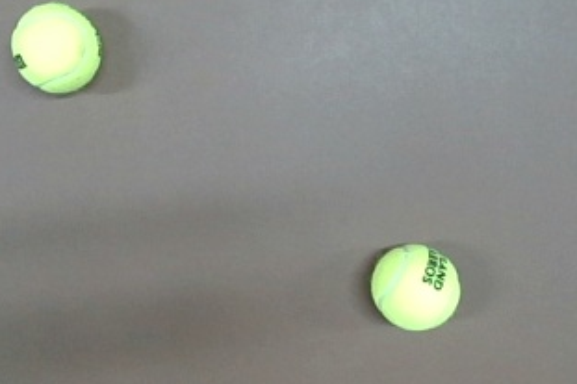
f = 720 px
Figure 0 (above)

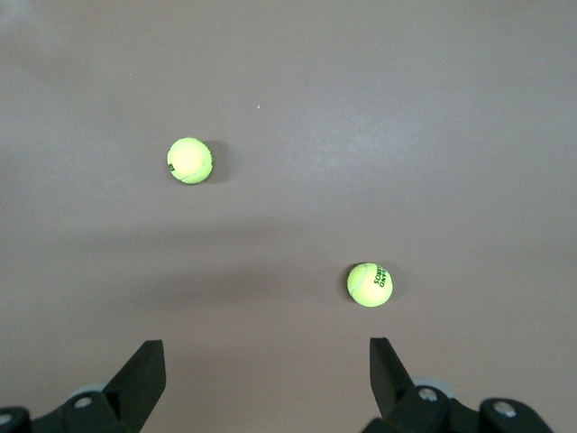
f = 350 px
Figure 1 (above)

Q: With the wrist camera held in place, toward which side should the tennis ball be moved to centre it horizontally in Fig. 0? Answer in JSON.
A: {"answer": "left"}
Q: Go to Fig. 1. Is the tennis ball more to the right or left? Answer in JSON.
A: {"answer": "left"}
